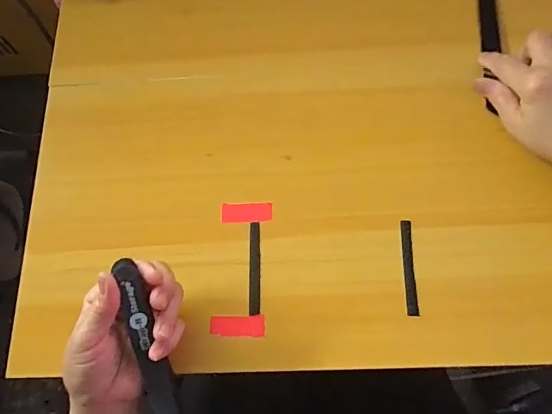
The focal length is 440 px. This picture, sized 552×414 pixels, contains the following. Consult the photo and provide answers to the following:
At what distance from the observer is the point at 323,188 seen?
430mm

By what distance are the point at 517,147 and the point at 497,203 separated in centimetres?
5.8

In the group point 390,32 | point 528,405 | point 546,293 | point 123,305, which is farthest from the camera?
point 528,405

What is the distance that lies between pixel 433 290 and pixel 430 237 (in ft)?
0.156

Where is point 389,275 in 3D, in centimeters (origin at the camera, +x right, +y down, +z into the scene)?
(10.2, 6.1, 40.8)

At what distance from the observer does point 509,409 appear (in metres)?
0.847

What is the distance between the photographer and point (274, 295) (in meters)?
0.406

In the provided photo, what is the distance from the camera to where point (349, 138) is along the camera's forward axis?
438mm

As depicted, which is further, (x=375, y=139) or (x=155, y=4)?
(x=155, y=4)

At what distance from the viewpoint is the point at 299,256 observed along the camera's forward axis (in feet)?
1.367

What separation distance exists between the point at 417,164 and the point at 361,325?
15.9 centimetres

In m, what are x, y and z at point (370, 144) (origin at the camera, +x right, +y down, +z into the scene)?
(0.092, -0.063, 0.434)

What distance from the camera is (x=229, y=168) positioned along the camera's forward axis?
437mm

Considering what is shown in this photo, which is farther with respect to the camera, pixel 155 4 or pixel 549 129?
pixel 155 4

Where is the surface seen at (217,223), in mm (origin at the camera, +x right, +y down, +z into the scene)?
(-57, 15, 423)

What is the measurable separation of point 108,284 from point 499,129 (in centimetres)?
37.7

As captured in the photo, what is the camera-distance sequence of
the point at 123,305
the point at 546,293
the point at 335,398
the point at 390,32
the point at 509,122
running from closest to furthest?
the point at 123,305
the point at 546,293
the point at 509,122
the point at 390,32
the point at 335,398

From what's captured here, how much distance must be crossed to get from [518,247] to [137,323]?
330 millimetres

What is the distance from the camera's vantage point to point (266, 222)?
1.384ft

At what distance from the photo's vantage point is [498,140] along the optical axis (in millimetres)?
424

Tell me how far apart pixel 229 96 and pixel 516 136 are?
0.924ft

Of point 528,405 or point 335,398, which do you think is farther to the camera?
point 528,405

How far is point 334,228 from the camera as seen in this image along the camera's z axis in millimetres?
424
